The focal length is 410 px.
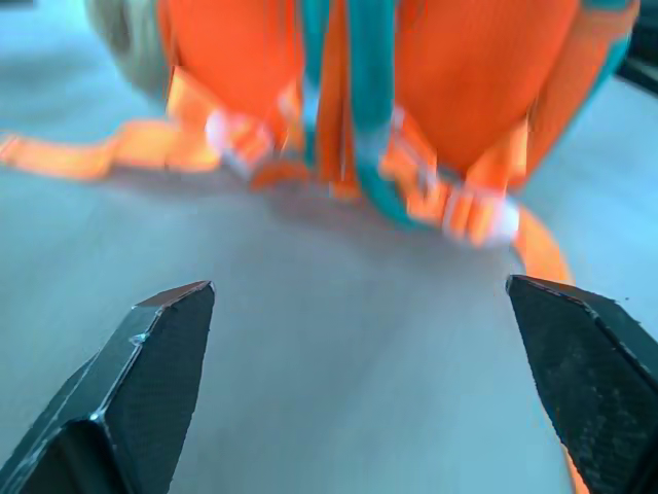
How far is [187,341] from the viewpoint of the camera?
0.280ft

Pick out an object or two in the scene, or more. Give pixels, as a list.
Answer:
- backpack (463,63)

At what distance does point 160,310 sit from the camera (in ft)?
0.246

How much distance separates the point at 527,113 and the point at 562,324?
0.144 m

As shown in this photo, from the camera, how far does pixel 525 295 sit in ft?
0.313

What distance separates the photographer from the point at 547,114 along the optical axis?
7.38 inches

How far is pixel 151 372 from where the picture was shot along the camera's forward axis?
2.70 inches

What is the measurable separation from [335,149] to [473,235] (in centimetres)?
7.6

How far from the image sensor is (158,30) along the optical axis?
0.213 metres

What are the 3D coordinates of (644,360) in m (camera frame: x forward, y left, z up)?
(0.061, -0.048, -0.017)

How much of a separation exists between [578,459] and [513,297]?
38mm

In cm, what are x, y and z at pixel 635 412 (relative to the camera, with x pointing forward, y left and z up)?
(6.0, -4.7, -2.5)

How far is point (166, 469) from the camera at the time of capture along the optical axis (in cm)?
7.2

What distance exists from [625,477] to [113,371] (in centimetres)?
8.2

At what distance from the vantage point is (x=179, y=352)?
81 mm
